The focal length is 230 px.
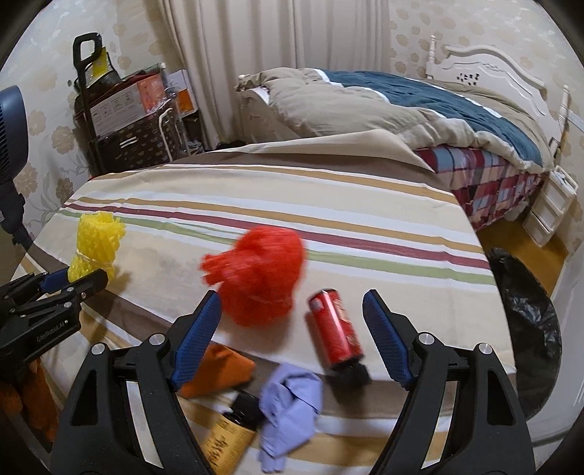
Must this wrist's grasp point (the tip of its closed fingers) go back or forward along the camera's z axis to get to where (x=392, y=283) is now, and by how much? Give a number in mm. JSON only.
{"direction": "forward", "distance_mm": 41}

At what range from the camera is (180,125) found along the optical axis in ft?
4.183

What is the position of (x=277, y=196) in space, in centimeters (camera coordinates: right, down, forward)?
(-1.8, -4.6, 25.8)

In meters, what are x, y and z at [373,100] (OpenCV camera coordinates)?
(0.171, -0.287, 0.395)

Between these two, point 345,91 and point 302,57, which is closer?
point 345,91

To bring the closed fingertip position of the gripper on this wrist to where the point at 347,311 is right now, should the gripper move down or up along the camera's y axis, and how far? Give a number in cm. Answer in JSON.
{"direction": "down", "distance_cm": 2.0}

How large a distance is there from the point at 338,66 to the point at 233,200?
211.1cm

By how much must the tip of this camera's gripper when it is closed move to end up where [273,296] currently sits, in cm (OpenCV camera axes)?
(-1.3, 0.0, 0.3)

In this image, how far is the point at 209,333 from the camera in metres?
0.095

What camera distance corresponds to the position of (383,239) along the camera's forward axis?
0.668 ft

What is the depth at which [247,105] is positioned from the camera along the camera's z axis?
1335 mm

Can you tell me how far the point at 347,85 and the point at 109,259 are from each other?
2.850 ft

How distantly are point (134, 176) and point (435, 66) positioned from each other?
270.5cm

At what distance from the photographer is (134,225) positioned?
9.49 inches

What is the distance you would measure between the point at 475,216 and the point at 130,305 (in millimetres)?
942

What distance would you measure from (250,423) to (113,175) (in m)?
0.521

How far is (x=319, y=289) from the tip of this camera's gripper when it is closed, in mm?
47

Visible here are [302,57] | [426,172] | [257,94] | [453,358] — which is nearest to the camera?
[453,358]

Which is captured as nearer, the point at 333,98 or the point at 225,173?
the point at 225,173

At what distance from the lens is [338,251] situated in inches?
7.78

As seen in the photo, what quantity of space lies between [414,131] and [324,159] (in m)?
0.216

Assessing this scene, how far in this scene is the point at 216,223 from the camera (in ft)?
0.762

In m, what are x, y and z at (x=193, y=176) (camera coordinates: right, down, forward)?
(-0.149, -0.089, 0.308)

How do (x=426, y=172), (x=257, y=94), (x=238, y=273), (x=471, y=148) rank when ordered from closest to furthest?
(x=238, y=273)
(x=426, y=172)
(x=471, y=148)
(x=257, y=94)

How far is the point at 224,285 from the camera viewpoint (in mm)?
126

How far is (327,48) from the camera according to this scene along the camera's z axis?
1.468 meters

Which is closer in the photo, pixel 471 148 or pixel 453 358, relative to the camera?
pixel 453 358
